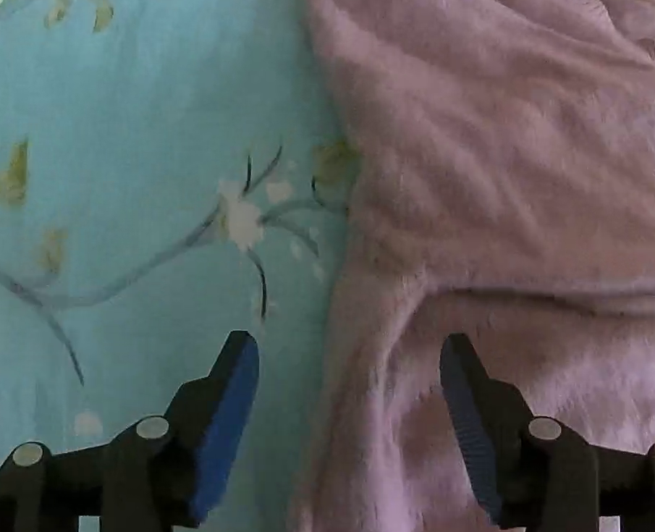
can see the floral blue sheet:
true
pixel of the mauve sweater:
(539,147)
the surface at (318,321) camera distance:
19 cm
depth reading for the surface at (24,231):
19 cm
